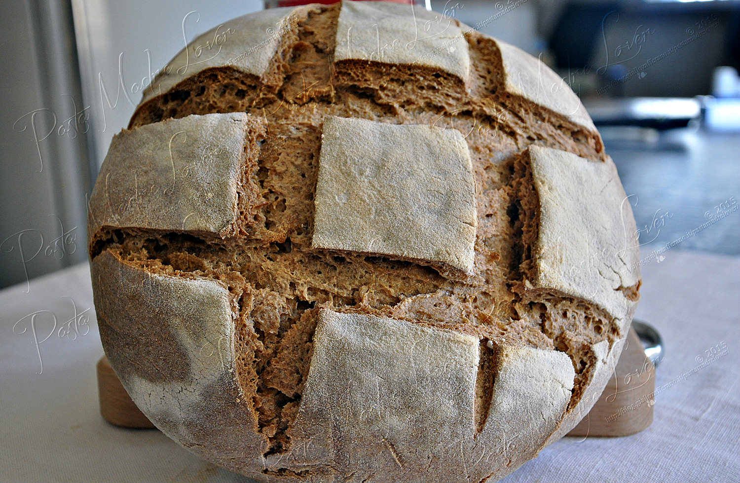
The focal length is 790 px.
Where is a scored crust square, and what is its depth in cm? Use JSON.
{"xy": [395, 192], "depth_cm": 34.1}
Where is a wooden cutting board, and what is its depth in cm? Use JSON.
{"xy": [599, 421], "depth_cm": 42.7}
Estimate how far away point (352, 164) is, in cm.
34.7
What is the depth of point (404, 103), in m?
0.379
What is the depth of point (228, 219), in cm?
34.3
